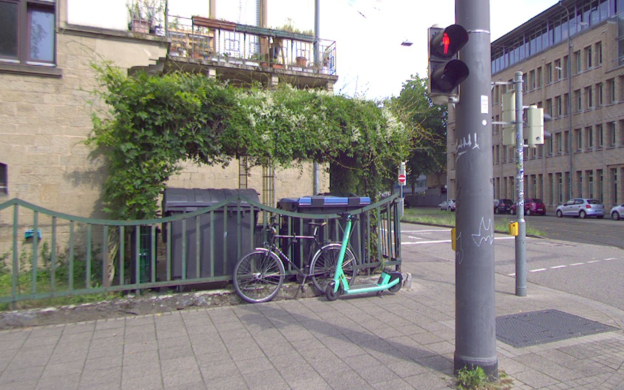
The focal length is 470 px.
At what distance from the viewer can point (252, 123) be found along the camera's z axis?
6.80 meters

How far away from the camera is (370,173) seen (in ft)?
25.8

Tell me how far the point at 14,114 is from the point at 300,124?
17.8 feet

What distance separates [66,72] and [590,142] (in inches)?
1554

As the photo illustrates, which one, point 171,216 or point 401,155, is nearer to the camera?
point 171,216

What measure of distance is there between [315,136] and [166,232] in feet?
8.09

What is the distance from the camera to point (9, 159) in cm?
887

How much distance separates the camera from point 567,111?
129ft

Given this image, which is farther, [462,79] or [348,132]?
[348,132]

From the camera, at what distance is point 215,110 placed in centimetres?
673

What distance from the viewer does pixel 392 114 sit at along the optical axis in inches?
309

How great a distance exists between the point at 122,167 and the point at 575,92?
1627 inches

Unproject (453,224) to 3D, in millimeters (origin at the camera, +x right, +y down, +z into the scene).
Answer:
(7548, 1483, 24120)

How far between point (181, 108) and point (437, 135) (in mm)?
62240

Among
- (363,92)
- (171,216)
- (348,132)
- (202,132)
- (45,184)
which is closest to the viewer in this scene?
(171,216)

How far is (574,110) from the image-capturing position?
38.2m

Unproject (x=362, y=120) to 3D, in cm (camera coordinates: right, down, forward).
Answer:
(83, -115, 745)

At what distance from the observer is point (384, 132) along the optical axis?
7.43 m

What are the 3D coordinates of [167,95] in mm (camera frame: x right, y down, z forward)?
(-1963, -1323, 6627)

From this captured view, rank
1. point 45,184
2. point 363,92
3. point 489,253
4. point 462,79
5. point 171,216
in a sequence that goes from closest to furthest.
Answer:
point 462,79, point 171,216, point 363,92, point 45,184, point 489,253

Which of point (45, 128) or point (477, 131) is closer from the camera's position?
point (477, 131)

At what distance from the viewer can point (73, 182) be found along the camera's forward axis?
9.20 metres

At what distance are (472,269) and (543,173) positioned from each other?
3888 centimetres
